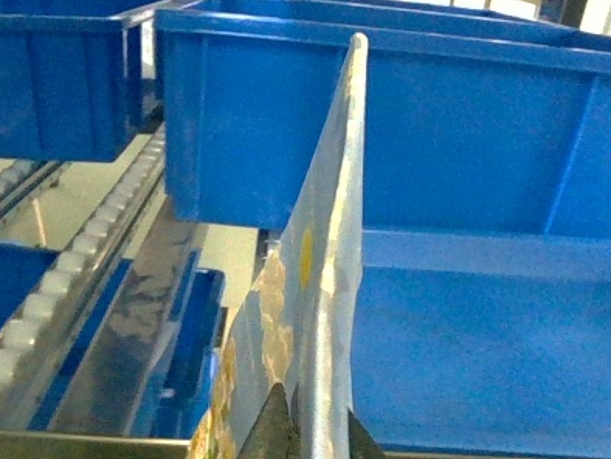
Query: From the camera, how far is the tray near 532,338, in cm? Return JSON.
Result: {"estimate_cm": 43.4}
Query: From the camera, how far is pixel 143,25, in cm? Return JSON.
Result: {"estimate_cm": 77.9}
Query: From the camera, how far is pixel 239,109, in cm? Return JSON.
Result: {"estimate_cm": 47.2}
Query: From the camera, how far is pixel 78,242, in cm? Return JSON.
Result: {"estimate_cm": 52.7}
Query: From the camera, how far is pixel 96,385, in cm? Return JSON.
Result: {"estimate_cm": 32.2}
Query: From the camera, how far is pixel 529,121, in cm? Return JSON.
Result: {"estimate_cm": 49.0}
